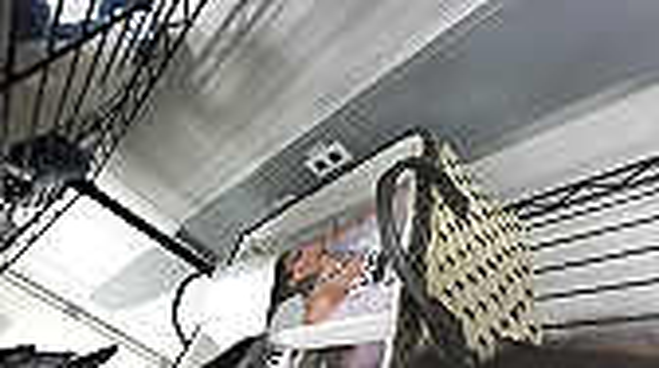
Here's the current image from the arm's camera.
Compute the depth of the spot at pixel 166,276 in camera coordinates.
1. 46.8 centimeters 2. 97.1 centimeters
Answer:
2
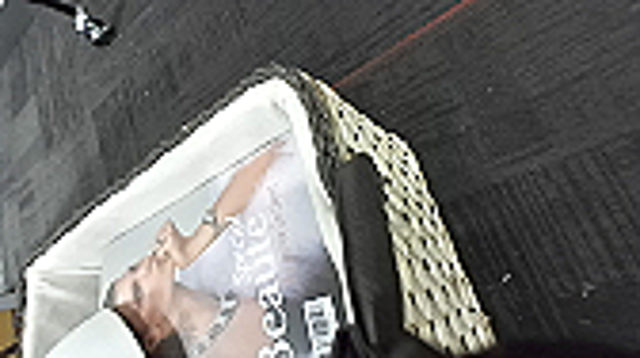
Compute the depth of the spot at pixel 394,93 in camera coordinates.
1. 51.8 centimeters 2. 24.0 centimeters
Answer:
1
